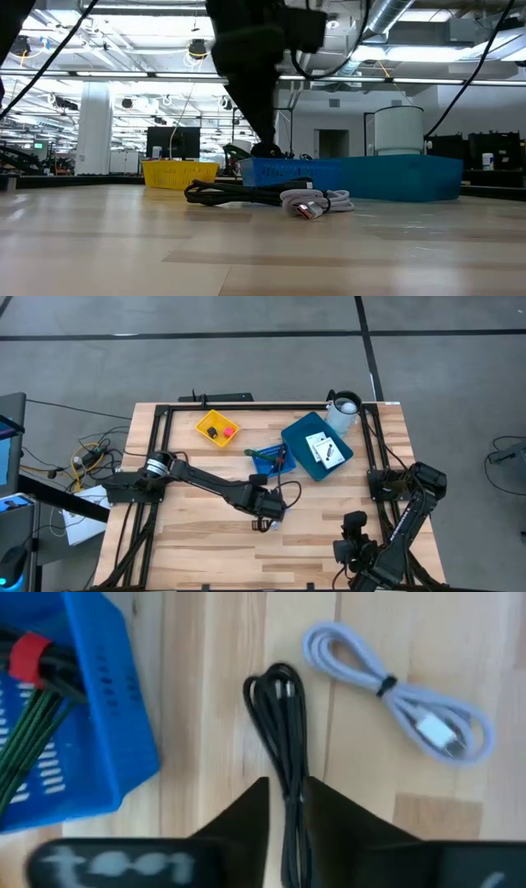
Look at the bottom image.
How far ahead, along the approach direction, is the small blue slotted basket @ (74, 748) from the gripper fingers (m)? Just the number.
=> 0.105
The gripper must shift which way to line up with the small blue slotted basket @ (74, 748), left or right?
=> left
